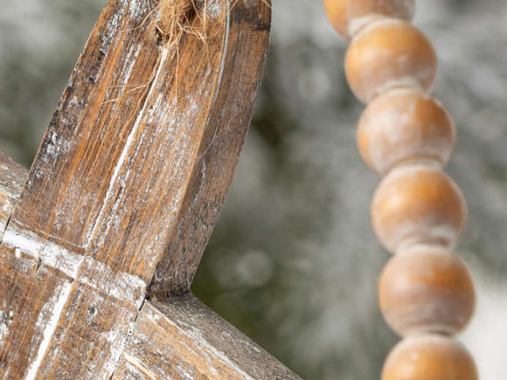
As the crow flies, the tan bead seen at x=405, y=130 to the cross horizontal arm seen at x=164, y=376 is six centimetres.
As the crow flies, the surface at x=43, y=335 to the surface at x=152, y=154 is four centimetres.
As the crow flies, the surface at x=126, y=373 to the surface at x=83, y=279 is two centimetres.
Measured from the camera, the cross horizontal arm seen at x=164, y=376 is twenty-five centimetres away.
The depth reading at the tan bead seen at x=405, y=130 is twenty-two centimetres.
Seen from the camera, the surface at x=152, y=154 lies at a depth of twenty-five centimetres.
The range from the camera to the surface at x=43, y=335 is twenty-six centimetres.
